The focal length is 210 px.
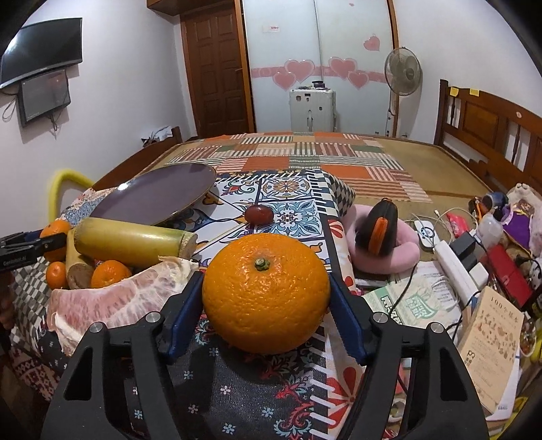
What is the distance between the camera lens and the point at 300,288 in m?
0.09

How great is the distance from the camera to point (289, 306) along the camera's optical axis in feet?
0.27

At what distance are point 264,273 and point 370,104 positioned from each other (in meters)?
2.20

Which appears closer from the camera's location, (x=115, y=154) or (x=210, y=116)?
(x=115, y=154)

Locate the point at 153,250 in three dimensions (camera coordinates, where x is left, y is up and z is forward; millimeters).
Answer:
(83, -20, 140)

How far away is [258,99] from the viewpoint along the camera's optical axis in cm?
181.0

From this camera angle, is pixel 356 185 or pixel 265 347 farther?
pixel 356 185

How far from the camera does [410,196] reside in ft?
1.82

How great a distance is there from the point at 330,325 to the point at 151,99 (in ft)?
8.05

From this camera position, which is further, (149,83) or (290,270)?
(149,83)

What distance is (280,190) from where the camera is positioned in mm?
256

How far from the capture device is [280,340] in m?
0.08

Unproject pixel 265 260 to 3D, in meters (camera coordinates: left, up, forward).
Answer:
(-0.001, -0.016, 0.094)

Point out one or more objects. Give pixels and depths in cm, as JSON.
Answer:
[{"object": "plate", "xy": [152, 196], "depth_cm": 26.6}]

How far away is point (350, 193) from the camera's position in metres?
0.37

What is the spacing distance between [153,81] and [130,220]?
92.80 inches

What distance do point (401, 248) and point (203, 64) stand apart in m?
2.90

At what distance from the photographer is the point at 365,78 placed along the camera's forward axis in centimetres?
146.4
